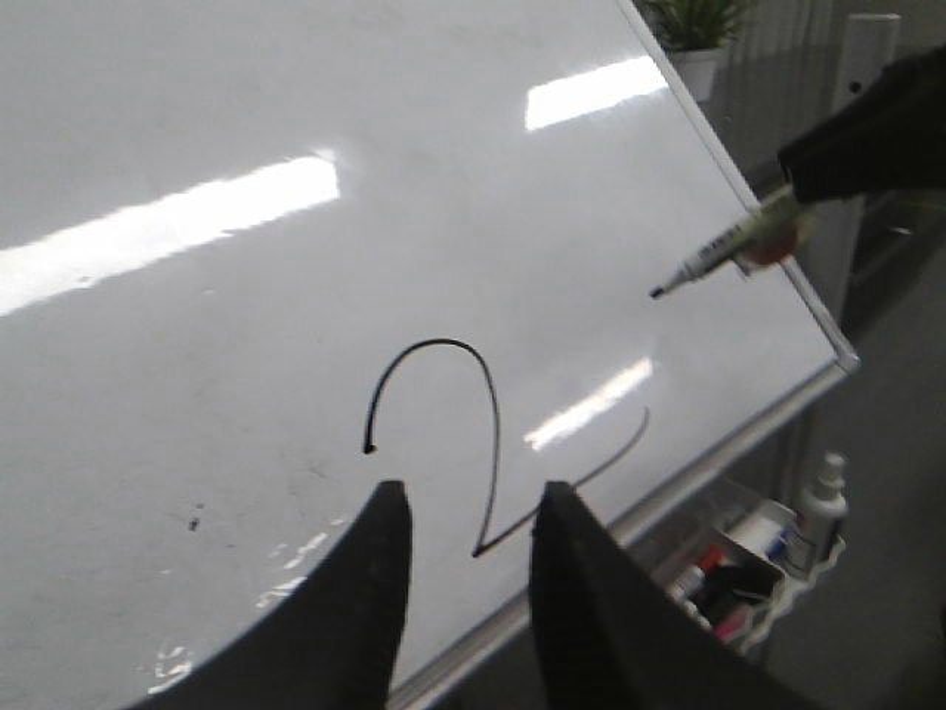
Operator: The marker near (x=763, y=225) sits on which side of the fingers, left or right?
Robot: The marker near (x=763, y=225)? right.
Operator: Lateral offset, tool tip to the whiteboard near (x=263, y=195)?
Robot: 12.7 cm left to line up with the whiteboard near (x=263, y=195).
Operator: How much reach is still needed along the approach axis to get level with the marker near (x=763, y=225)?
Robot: 26.1 cm or so.
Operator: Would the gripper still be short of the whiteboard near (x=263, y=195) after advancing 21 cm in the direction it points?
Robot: yes
